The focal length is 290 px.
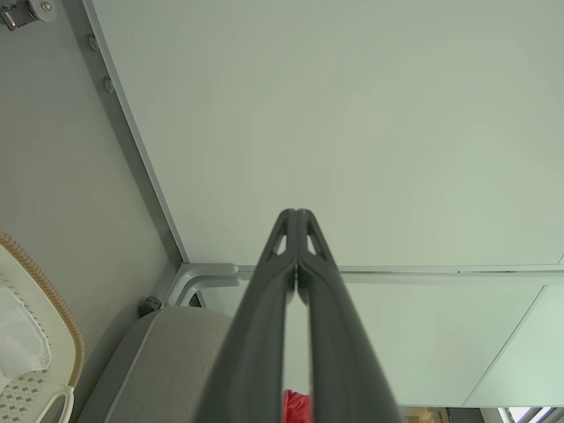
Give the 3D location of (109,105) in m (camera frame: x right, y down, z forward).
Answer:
(-0.421, -0.260, 0.704)

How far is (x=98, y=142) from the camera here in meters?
0.734

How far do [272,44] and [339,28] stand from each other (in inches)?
5.48

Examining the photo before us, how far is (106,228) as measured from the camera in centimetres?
74.3

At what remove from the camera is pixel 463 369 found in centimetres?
120.1

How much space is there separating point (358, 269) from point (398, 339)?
1.373 feet

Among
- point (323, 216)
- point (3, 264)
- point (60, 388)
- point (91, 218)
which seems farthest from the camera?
point (323, 216)

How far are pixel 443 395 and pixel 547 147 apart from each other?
1.312m

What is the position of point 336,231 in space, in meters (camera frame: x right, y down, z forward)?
(0.169, 0.062, 0.869)

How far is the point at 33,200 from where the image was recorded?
21.66 inches

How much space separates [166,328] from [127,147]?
0.522 m

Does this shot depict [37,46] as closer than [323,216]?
Yes

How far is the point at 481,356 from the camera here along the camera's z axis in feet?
3.730

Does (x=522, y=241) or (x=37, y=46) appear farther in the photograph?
(x=522, y=241)

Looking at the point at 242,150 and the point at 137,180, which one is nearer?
the point at 242,150

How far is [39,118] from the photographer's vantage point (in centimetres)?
57.1

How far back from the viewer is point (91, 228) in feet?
2.276

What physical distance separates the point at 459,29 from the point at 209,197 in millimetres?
701

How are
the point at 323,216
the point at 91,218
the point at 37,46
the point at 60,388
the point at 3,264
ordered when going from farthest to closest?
the point at 323,216, the point at 91,218, the point at 37,46, the point at 60,388, the point at 3,264

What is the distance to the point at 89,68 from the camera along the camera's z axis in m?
0.684

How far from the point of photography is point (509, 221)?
79.1cm

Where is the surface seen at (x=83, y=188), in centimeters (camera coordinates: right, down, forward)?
(-47.0, -5.4, 67.5)

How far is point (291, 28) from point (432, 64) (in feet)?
1.004
